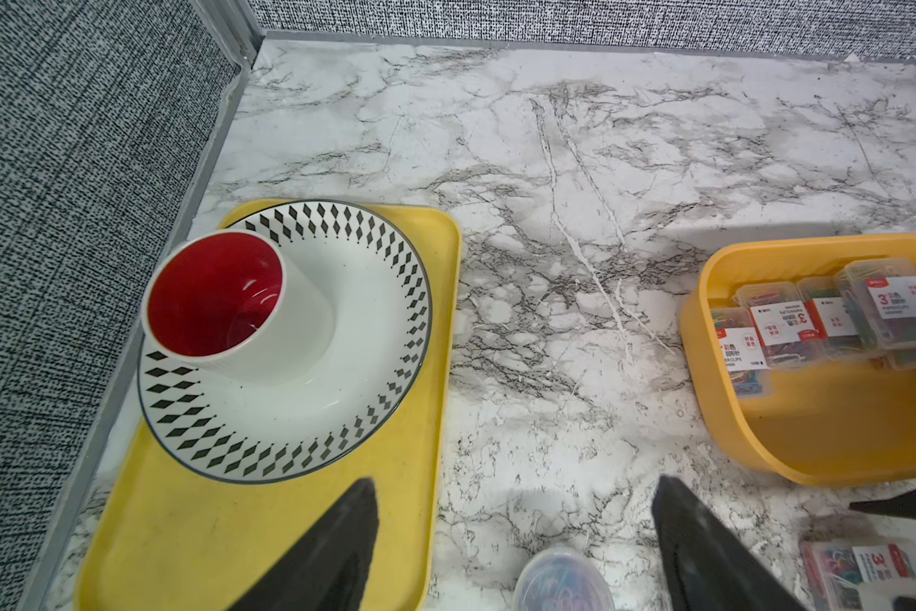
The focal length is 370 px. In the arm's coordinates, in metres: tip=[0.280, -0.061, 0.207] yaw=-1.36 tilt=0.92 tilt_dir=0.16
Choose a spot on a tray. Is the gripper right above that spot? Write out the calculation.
Tray: at (255, 521)
Where the gripper would land: (493, 483)
Offset right in the image ≈ -0.162 m
Offset up in the image ≈ -0.021 m
Image right, in the arm's axes = (cos(yaw), sin(yaw)) = (cos(-1.36), sin(-1.36)) = (0.209, -0.978)
Image up, in the arm's axes = (-sin(yaw), cos(yaw)) = (0.978, 0.209)
Move = offset right · image right + offset up · image up = -0.162 · (0.209, -0.978) + (-0.021) · (0.978, 0.209) = (-0.054, 0.154) m
Goal = tip + move = (0.280, -0.061) + (-0.054, 0.154) = (0.226, 0.093) m
Distance to move = √((-0.054)² + 0.154²) = 0.163 m
Lined up (within 0.02 m)? 0.163 ≥ 0.02, so no
